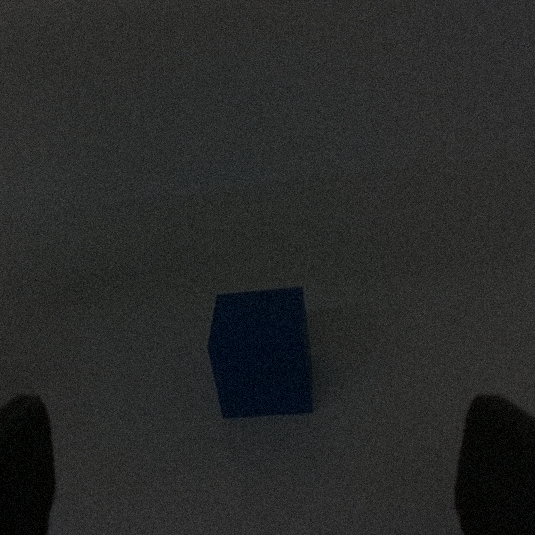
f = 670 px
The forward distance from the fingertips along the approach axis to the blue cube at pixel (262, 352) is 0.198 m.
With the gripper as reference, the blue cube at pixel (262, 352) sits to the right.
